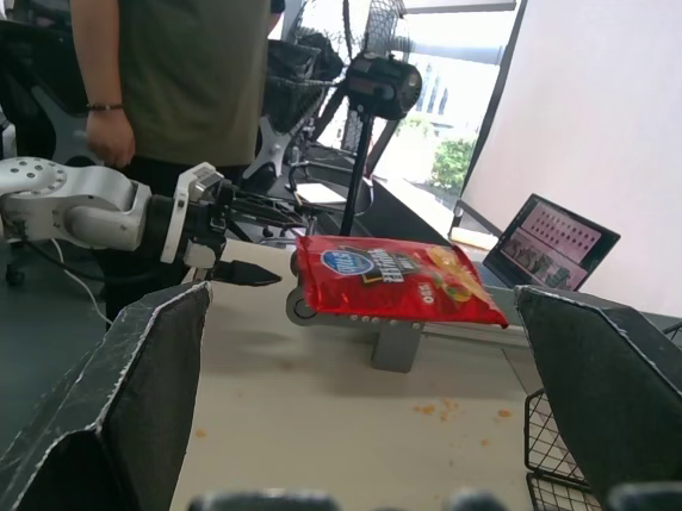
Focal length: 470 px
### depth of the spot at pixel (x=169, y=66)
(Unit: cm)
The camera is 87.8 cm from the spot at pixel (x=169, y=66).

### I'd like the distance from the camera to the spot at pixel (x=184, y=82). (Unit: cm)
Close to 89.1 cm.

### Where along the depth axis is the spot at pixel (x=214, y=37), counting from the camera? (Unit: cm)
Depth: 88.6 cm.

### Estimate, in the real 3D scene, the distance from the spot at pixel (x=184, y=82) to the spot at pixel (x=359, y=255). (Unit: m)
Estimated: 0.610 m.

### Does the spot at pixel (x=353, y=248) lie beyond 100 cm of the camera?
no

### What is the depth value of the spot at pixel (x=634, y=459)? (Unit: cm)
It's about 7.0 cm away.

